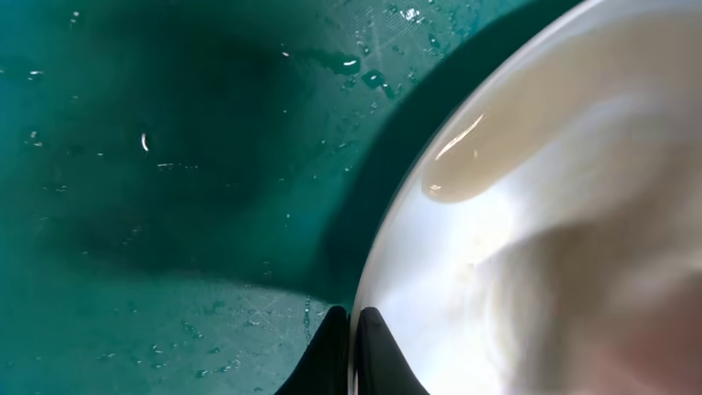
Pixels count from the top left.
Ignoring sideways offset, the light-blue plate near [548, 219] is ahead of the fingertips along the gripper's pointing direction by 23 millimeters.
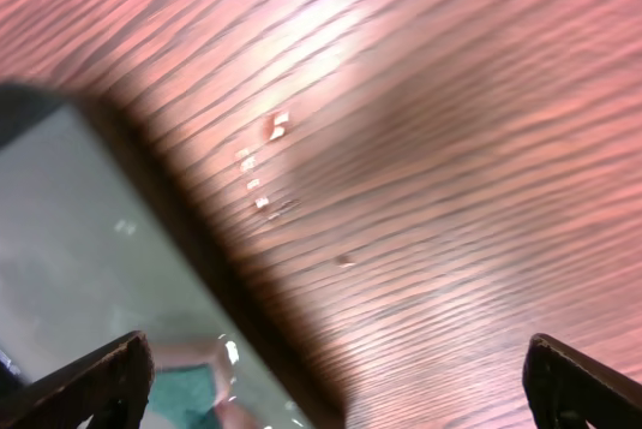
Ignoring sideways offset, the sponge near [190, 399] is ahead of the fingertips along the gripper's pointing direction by 79 millimeters.
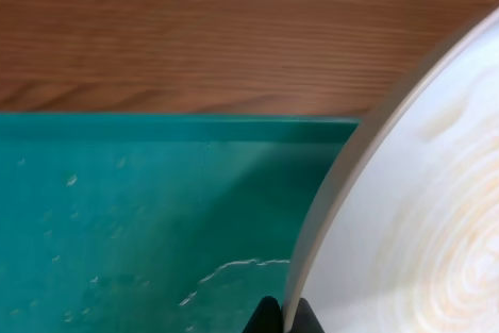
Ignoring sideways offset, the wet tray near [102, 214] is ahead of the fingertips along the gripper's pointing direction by 131 millimeters.
